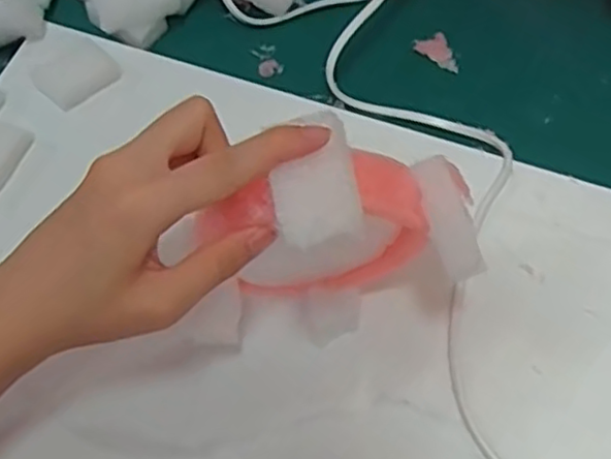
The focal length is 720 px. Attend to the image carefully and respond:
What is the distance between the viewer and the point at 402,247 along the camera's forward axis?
0.336 metres

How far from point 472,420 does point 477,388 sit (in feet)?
0.053

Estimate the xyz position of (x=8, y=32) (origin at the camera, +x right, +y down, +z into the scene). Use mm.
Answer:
(-181, -120, 448)

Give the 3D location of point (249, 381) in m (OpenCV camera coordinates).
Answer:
(-0.027, 0.073, 0.348)

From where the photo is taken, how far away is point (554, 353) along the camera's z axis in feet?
1.178

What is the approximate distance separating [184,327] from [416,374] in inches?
4.56

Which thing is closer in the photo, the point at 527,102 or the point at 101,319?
the point at 101,319

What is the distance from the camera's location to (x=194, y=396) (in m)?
0.345

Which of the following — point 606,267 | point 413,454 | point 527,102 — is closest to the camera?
point 413,454

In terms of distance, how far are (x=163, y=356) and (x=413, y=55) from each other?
0.792 feet

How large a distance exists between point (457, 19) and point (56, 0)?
25.9cm

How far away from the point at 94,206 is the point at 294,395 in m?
0.140

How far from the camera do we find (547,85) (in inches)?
17.71

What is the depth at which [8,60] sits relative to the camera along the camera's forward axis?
440 millimetres

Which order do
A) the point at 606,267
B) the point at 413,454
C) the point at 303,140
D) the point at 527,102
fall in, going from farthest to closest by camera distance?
the point at 527,102 → the point at 606,267 → the point at 413,454 → the point at 303,140

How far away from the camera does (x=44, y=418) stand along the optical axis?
344 mm

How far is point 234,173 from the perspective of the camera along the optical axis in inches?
10.07

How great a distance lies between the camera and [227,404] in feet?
1.132

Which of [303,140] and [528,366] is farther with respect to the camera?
[528,366]

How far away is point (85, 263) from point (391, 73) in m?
0.254

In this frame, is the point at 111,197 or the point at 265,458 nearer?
the point at 111,197

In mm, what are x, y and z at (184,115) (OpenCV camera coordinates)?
(-46, -43, 275)

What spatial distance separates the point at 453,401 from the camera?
0.348m
